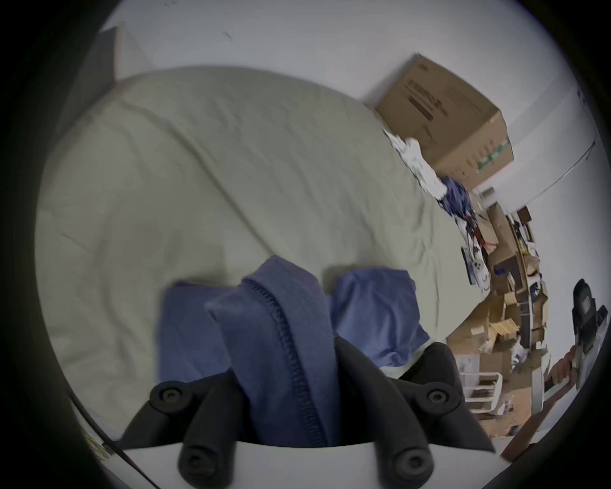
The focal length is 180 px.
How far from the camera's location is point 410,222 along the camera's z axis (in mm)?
428

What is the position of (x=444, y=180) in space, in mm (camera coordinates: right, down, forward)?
(594, -278, 593)

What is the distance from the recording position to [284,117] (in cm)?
40.0

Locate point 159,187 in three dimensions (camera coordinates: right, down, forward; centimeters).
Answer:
(-22.6, -8.9, 21.0)

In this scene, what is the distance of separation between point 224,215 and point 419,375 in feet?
1.476

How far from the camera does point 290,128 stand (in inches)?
15.27

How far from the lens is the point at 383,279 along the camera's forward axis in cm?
26.4

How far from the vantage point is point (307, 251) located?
0.886 feet

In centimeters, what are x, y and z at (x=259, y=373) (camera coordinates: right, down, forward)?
(-1.9, 5.3, 6.1)

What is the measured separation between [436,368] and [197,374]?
40.9 centimetres

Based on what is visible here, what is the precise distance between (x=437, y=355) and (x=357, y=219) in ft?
1.129

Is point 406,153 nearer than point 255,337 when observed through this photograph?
No

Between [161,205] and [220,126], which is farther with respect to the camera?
[220,126]

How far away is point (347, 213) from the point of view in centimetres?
33.8

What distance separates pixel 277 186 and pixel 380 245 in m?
0.227

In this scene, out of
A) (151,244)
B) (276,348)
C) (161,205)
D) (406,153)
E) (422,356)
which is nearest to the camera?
(276,348)

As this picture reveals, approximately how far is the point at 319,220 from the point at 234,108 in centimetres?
36.9

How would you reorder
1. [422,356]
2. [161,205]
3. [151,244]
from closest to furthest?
[151,244] → [161,205] → [422,356]

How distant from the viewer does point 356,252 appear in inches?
12.12

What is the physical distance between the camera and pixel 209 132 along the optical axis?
0.287 m

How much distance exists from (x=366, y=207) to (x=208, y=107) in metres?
0.458

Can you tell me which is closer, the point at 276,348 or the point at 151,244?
the point at 276,348

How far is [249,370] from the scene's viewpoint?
6.2 cm
